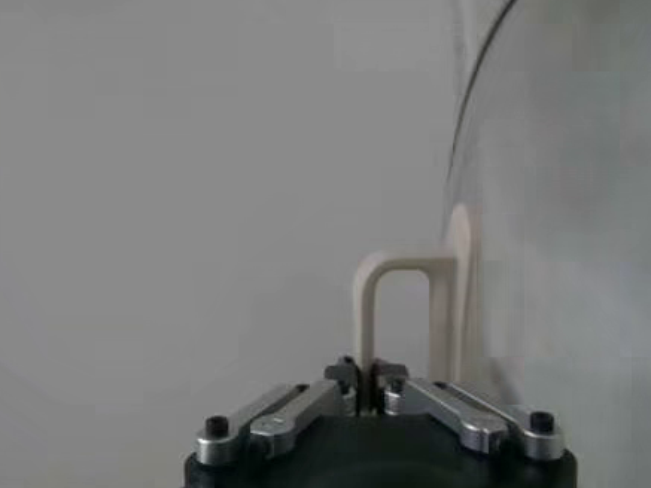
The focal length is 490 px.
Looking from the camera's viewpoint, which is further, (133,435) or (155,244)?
(133,435)

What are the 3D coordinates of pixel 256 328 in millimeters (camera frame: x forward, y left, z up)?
(620, 86, -106)

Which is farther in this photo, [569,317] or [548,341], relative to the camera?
[548,341]

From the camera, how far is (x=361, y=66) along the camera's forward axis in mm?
554

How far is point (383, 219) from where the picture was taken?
58.7 cm

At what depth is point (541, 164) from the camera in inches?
13.99

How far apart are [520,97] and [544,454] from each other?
0.307 meters

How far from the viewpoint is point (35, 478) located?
66.8 centimetres

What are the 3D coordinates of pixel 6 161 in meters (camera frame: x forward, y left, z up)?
(0.585, 0.376, 0.097)

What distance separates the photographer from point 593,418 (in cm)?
31.4

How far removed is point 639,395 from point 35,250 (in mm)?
635

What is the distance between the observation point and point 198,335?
0.623m

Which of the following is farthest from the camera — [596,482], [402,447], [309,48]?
[309,48]

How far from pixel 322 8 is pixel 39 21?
315 mm

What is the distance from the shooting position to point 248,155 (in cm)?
57.7

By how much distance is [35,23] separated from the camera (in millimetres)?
553

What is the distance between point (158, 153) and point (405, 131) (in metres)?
0.290

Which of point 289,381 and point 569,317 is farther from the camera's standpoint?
point 289,381

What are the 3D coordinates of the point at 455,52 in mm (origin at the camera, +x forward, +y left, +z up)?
(547, -145, 214)

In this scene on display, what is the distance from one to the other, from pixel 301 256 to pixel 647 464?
41.3cm

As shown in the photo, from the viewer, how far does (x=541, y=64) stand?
1.107 feet

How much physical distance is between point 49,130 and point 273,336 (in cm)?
35.9

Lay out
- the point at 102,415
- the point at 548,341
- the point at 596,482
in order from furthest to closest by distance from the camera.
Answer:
1. the point at 102,415
2. the point at 548,341
3. the point at 596,482
